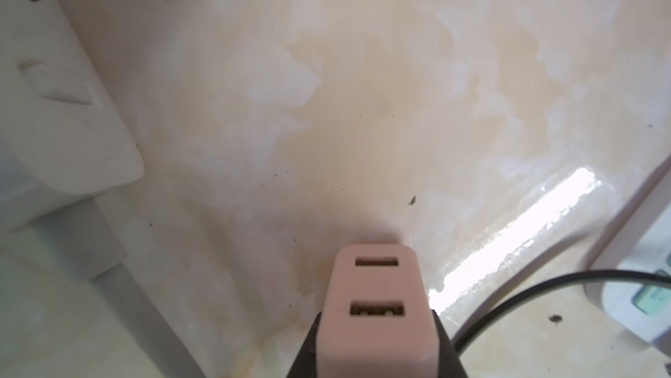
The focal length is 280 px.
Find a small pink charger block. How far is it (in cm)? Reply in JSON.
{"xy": [378, 334], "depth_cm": 6.1}
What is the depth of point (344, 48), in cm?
8.4
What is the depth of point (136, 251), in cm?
9.4
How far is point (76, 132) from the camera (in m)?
0.063
